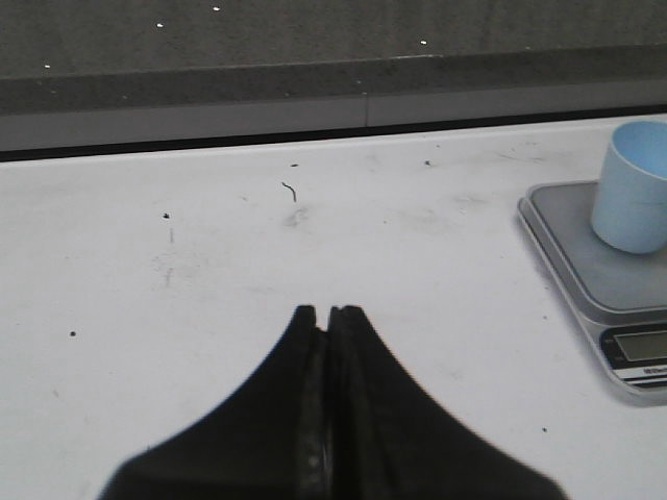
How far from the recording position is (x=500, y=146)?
1.918ft

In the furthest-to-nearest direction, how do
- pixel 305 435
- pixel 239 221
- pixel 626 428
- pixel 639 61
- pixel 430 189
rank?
pixel 639 61, pixel 430 189, pixel 239 221, pixel 626 428, pixel 305 435

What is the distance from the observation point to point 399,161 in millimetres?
565

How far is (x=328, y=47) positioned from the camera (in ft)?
1.830

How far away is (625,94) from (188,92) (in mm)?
506

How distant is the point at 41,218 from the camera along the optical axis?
0.501m

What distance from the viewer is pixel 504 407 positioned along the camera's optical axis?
0.356 meters

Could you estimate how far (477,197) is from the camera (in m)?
0.521

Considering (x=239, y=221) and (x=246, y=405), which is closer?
(x=246, y=405)

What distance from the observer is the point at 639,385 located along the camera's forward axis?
34.6 cm

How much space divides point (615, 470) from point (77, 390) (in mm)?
365

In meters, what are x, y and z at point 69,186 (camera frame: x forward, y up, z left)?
(0.536, 0.041, 0.276)

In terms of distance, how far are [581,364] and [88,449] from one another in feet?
1.143

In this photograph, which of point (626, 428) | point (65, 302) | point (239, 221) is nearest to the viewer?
point (626, 428)

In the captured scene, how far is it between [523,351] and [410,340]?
0.279ft

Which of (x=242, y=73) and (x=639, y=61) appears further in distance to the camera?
(x=639, y=61)

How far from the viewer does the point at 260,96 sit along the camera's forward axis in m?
0.553

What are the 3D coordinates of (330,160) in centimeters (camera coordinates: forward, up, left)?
(56.7, 7.3, 0.4)

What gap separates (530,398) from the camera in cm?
36.1

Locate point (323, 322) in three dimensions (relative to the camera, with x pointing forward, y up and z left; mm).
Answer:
(411, -77, 9)

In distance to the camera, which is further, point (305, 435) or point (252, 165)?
point (252, 165)

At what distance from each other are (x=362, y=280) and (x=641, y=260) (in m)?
0.221

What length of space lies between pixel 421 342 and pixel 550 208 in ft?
0.560
